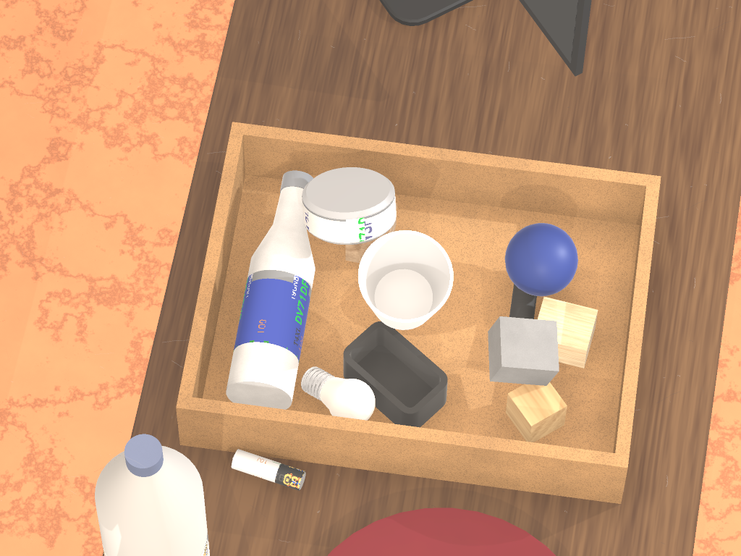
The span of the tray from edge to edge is 0.2 ft.
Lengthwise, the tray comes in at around 0.3 ft.
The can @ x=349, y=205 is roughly 0.3 ft across.
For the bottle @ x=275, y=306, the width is 0.2 ft.
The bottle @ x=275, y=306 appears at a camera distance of 8.9 ft.
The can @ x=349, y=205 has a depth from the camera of 8.9 ft.
